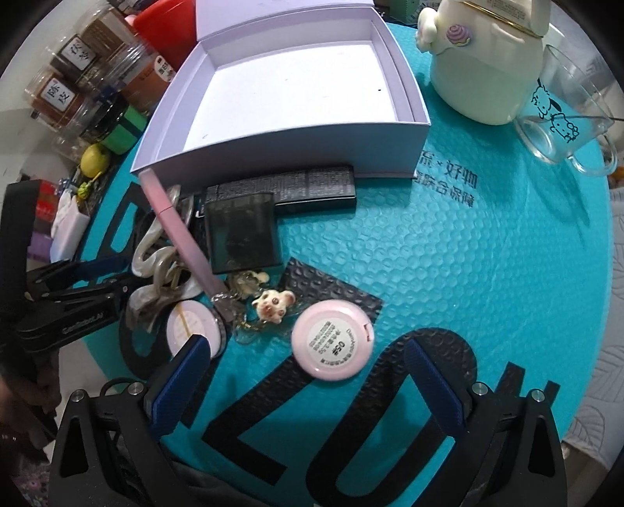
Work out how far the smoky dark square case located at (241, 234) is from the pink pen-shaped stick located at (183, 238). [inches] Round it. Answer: 2
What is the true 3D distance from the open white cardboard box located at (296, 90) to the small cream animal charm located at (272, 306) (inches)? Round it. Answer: 8
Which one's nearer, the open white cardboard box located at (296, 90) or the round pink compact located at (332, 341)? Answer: round pink compact
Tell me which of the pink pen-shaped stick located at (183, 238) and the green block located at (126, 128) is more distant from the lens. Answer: green block
